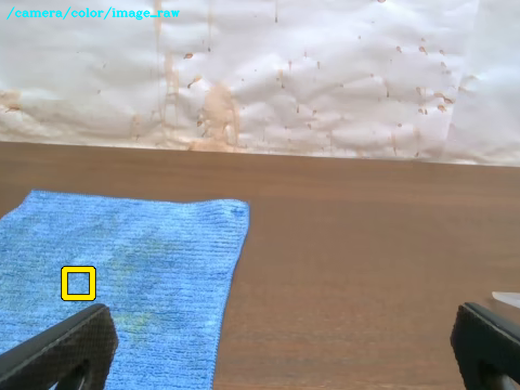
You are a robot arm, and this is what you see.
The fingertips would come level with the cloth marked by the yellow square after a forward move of 0.181 metres.
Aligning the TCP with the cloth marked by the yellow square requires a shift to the left.
